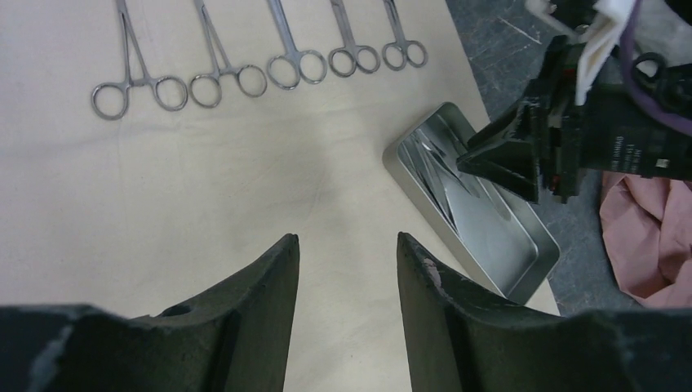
<question>Could you figure out which of the spot at column 419, row 138 and the spot at column 672, row 38 is farther away?</question>
<answer>The spot at column 672, row 38.</answer>
<question>How far is it from the spot at column 414, row 233 over to the spot at column 488, row 275?</question>
<answer>8.4 cm.</answer>
<question>What distance separates the spot at column 402, row 200 from the camera?</question>
<answer>33.7 cm.</answer>
